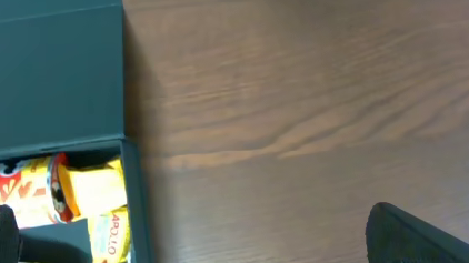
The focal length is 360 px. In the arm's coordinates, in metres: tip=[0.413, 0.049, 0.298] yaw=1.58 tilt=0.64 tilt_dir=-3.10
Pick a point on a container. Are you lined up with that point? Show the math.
Container: pixel (137, 224)
Going straight down, the gripper lands at: (193, 189)
Error right in the picture ≈ -0.053 m
Error up in the picture ≈ -0.032 m
Picture right, in the arm's axes = (cos(yaw), sin(yaw)) = (cos(1.58), sin(1.58)) = (-0.009, 1.000)
Picture up, in the arm's axes = (-sin(yaw), cos(yaw)) = (-1.000, -0.009)
Move = error right × picture right + error up × picture up = -0.053 × (-0.009, 1.000) + (-0.032) × (-1.000, -0.009) = (0.032, -0.053) m
New position = tip + move = (0.413, 0.049) + (0.032, -0.053) = (0.445, -0.004) m
Distance to move = √(0.032² + (-0.053)²) = 0.062 m
Lined up (within 0.02 m)? 0.062 ≥ 0.02, so no
